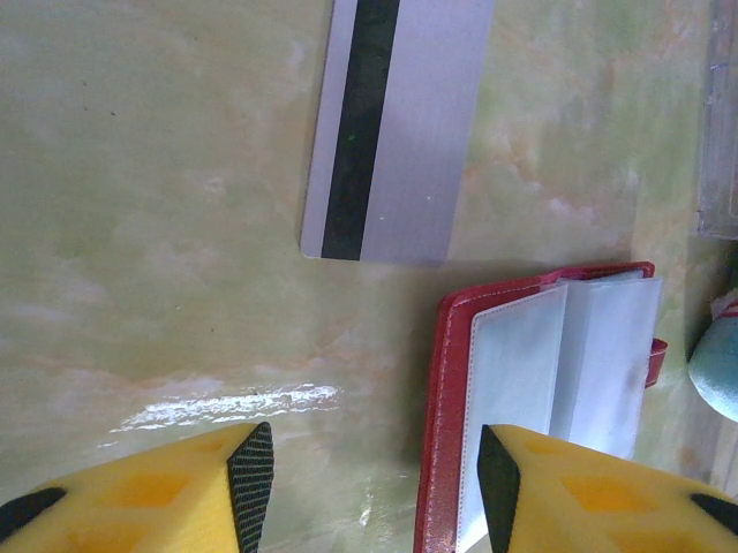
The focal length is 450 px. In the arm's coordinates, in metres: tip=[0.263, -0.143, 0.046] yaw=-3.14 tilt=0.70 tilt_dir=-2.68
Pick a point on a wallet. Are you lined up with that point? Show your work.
Wallet: pixel (547, 354)
Spot straight below the gripper: (294, 360)
Gap right in the image ≈ 0.101 m
Gap up in the image ≈ -0.017 m
Image right, in the arm's axes = (cos(yaw), sin(yaw)) = (cos(-3.14), sin(-3.14)) = (-1.000, -0.002)
Image up, in the arm's axes = (-sin(yaw), cos(yaw)) = (0.002, -1.000)
Move = gap right × image right + gap up × image up = 0.101 × (-1.000, -0.002) + (-0.017) × (0.002, -1.000) = (-0.101, 0.017) m
New position = tip + move = (0.263, -0.143) + (-0.101, 0.017) = (0.162, -0.126) m
Length of the move = √((-0.101)² + 0.017²) = 0.102 m
Lined up (within 0.02 m)? 0.102 ≥ 0.02, so no
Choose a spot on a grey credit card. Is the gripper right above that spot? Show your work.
Grey credit card: pixel (404, 60)
Spot straight below the gripper: (294, 360)
Gap right in the image ≈ 0.035 m
Gap up in the image ≈ 0.081 m
Image right, in the arm's axes = (cos(yaw), sin(yaw)) = (cos(-3.14), sin(-3.14)) = (-1.000, -0.002)
Image up, in the arm's axes = (-sin(yaw), cos(yaw)) = (0.002, -1.000)
Move = gap right × image right + gap up × image up = 0.035 × (-1.000, -0.002) + 0.081 × (0.002, -1.000) = (-0.035, -0.081) m
New position = tip + move = (0.263, -0.143) + (-0.035, -0.081) = (0.228, -0.224) m
Length of the move = √((-0.035)² + (-0.081)²) = 0.088 m
Lined up (within 0.02 m)? 0.088 ≥ 0.02, so no
